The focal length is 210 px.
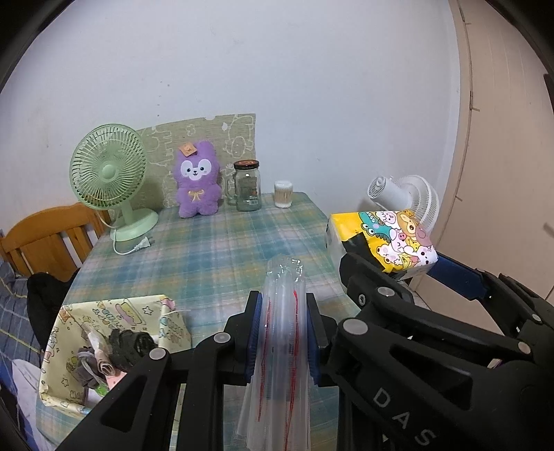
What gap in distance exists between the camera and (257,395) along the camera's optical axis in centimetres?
7.3

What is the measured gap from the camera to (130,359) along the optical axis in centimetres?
15.5

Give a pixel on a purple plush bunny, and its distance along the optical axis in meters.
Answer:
[197, 184], 0.550 meters

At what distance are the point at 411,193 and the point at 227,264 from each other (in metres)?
0.69

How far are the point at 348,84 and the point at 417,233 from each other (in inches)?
27.94

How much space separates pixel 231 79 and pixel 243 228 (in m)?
0.45

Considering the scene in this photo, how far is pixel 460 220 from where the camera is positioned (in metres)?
0.84

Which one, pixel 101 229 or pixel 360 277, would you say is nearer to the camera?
pixel 360 277

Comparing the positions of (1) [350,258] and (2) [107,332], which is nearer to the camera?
(1) [350,258]

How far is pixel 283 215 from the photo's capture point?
1.967ft

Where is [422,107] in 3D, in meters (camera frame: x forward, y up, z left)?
(0.653, 0.615, -0.652)

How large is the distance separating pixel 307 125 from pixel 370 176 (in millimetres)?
350

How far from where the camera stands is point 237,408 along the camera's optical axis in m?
0.20

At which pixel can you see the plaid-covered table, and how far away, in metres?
(215,257), 0.441 metres

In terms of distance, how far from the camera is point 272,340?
8.8 centimetres

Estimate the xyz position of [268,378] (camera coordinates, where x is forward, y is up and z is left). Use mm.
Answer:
(78, -57, 5)

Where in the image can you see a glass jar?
(248, 186)

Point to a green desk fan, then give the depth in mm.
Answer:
(109, 173), 353 mm

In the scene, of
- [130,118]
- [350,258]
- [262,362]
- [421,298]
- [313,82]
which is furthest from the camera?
[421,298]

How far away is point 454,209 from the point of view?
870 mm

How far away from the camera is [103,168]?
338 millimetres
